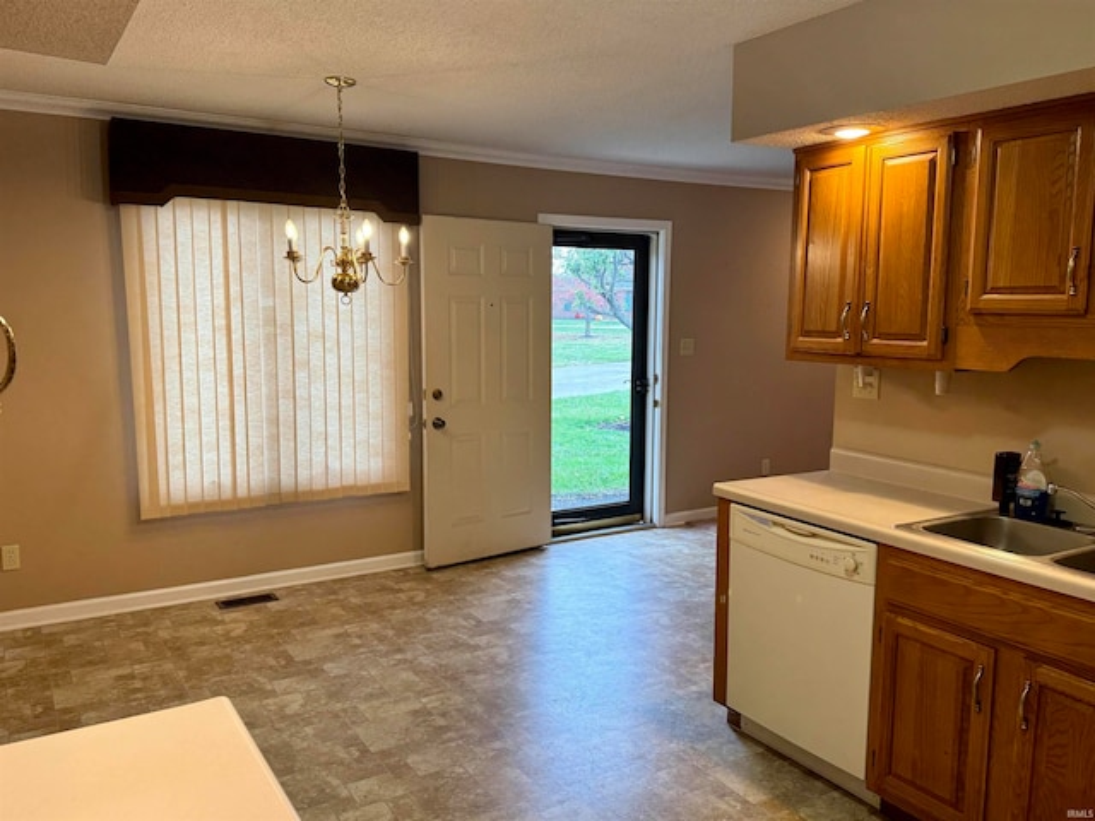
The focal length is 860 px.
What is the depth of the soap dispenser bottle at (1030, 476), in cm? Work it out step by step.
Edges: (1035, 440), (1030, 519)
Real size: about 24.2 cm
Size in pixels = sqrt((1035 - 1030)^2 + (519 - 440)^2) = 79 px
Depth = focal length * real size / size in pixels = 860 * 24.2 / 79 = 263.4 cm
